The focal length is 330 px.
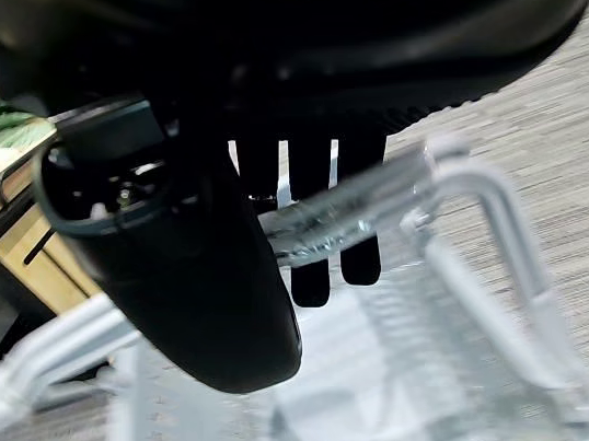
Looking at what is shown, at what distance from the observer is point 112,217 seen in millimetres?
53

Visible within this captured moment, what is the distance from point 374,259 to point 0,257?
0.917 metres

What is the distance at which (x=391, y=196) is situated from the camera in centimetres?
9.5

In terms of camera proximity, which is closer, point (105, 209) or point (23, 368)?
point (105, 209)

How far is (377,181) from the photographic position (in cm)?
9.5

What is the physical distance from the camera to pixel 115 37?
4.7 cm

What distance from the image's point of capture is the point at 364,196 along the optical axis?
9.5 centimetres

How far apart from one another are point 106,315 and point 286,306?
12.6 centimetres

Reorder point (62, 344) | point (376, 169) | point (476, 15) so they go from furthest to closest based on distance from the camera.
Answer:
point (62, 344) → point (376, 169) → point (476, 15)

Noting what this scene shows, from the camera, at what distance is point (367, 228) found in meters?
0.096

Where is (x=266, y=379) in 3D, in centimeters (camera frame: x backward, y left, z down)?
(-7.7, 0.7, 3.8)

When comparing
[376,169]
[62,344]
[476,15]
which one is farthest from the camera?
[62,344]

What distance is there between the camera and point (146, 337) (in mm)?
65

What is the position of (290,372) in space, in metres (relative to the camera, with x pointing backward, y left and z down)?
(-0.080, 0.001, 0.038)

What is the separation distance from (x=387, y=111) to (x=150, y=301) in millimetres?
55

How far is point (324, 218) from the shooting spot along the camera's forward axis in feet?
0.309

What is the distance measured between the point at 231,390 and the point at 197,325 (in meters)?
0.027

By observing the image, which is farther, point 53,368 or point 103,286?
point 53,368

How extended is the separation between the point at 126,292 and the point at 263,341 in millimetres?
30

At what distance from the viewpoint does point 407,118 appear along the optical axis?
6.5 cm

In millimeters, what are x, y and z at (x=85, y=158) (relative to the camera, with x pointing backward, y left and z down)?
(-56, 36, -11)
